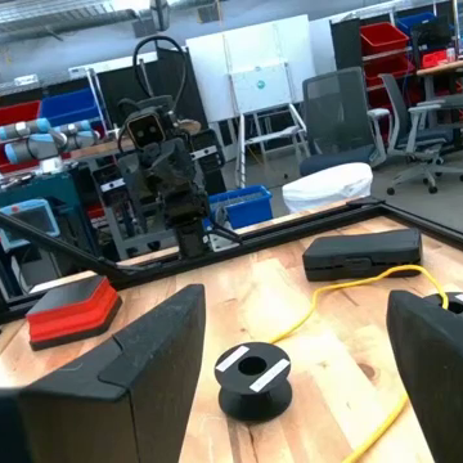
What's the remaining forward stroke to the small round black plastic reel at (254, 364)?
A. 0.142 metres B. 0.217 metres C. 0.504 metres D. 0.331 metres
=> B
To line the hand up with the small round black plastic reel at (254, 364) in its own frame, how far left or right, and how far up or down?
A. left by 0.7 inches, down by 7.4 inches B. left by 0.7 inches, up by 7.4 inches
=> A
